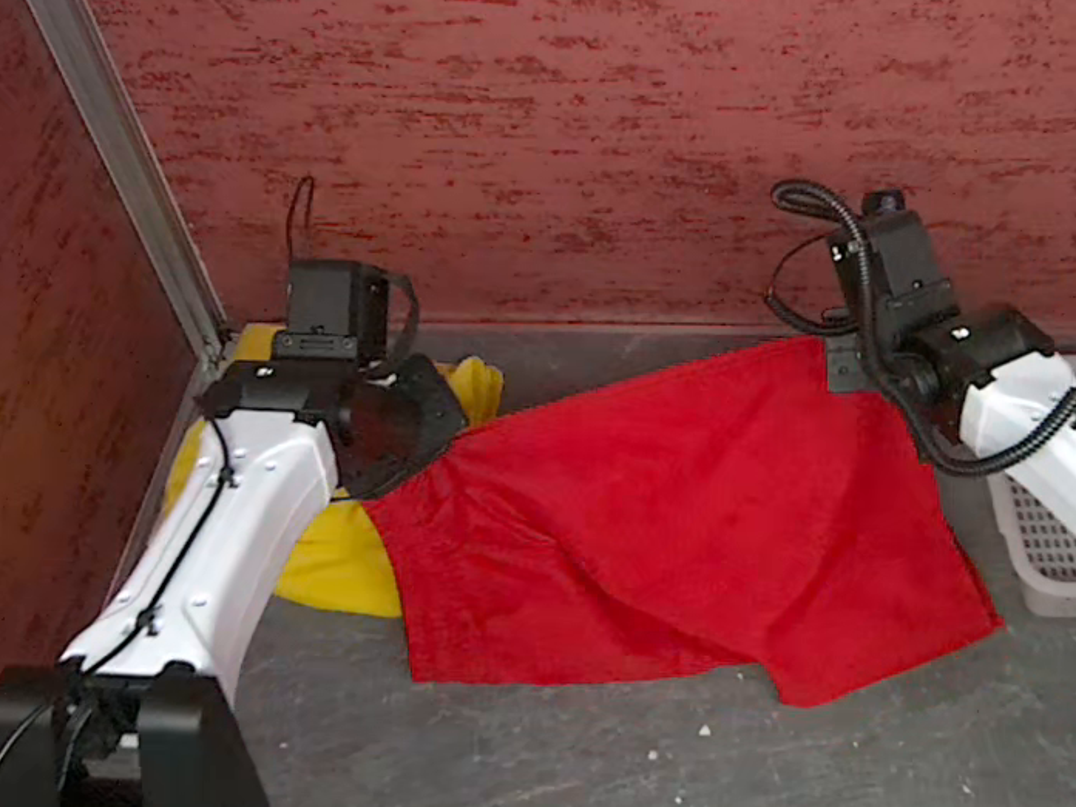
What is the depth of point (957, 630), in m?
0.99
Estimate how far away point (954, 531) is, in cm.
102.8
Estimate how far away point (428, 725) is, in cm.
94.3
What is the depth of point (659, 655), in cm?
94.2
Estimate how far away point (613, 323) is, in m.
1.27
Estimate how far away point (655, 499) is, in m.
0.96
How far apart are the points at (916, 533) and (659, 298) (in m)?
0.41
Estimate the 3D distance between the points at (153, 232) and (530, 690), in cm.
63.5
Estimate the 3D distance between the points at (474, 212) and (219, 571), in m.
0.70
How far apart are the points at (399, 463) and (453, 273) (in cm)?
45.0
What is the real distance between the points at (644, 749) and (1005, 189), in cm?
64.9
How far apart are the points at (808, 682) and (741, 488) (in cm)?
17.6
